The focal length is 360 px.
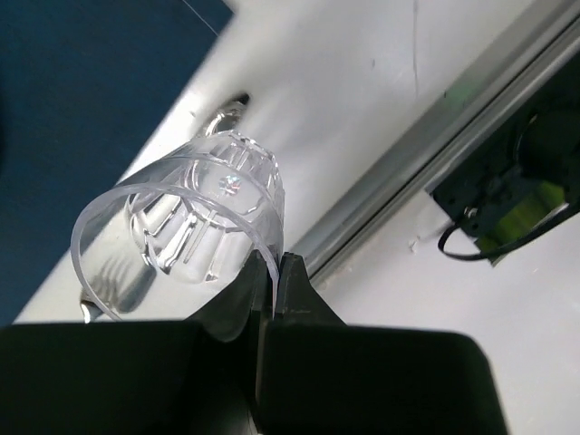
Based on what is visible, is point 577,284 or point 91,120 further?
point 577,284

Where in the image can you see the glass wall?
(195, 213)

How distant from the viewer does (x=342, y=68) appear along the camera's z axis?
26.8cm

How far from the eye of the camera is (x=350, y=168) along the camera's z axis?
30.3 cm

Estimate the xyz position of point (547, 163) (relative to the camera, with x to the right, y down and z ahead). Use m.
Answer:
(0.197, -0.044, 0.270)

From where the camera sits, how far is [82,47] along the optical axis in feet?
0.770

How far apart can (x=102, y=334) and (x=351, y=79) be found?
27.5 cm

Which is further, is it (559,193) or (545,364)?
(545,364)

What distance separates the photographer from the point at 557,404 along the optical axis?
18.95 inches

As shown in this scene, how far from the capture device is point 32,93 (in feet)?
0.794

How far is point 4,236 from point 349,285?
29.6 cm

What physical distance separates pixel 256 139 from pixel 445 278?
0.775 ft

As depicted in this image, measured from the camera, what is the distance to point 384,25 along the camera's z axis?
0.853ft

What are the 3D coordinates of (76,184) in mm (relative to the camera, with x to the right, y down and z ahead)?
(-164, -28, 272)

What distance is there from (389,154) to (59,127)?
256 mm

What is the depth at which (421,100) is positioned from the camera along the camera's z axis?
0.287m

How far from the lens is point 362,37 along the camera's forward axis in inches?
10.29

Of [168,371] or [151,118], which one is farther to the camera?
[151,118]

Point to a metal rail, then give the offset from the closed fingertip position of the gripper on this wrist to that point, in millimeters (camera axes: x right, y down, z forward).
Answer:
[435,127], offset (129, -96, 151)
